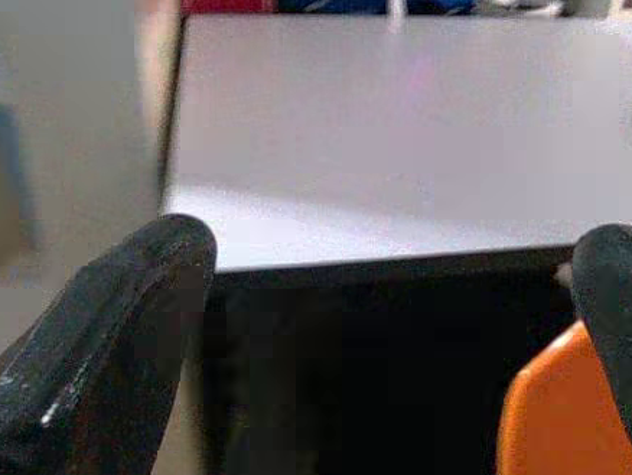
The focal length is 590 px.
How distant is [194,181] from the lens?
0.394 metres

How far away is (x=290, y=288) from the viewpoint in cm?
31.0

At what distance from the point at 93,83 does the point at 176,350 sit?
0.324 meters

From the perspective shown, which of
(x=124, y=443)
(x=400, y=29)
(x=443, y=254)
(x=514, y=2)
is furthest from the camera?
(x=514, y=2)

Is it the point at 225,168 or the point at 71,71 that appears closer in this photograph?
the point at 71,71

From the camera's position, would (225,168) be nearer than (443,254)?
No

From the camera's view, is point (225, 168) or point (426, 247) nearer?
point (426, 247)

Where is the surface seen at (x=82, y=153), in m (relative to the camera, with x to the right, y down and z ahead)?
(-0.154, -0.056, 0.394)

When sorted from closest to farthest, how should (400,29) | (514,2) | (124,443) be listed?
(124,443) → (400,29) → (514,2)

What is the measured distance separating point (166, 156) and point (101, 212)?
6.0 centimetres

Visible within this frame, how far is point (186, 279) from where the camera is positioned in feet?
0.295

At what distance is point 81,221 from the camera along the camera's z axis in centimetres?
42.4

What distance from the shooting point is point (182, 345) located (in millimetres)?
91

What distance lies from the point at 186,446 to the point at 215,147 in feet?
1.065

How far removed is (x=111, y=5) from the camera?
0.341m

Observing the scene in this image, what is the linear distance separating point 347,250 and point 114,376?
26.9 centimetres

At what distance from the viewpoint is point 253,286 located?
31.1 cm

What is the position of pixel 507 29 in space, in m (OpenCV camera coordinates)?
(0.289, -0.313, 0.849)

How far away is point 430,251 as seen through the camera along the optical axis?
336mm

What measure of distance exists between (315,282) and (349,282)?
18 millimetres

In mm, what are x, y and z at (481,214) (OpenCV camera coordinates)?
(107, -15, 373)

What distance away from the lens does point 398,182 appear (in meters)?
0.408

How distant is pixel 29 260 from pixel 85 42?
171mm
